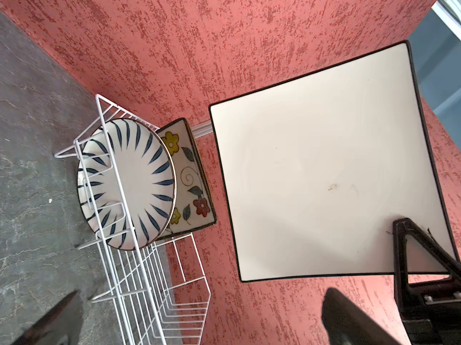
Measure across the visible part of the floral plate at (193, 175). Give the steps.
True size ≈ 22.1 cm
Edge pixels: (177, 119), (190, 232)
Size in the image = √((190 − 177)² + (232 − 119)²) = 114 px
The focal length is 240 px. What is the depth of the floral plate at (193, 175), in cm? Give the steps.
Distance from the camera = focal length × true size / size in the image = 240 × 22.1 / 114 = 46.5 cm
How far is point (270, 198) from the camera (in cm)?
31.0
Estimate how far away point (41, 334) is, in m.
0.072
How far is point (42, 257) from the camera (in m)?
0.326
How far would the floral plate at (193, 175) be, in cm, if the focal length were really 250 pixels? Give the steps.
Distance from the camera = focal length × true size / size in the image = 250 × 22.1 / 114 = 48.5 cm
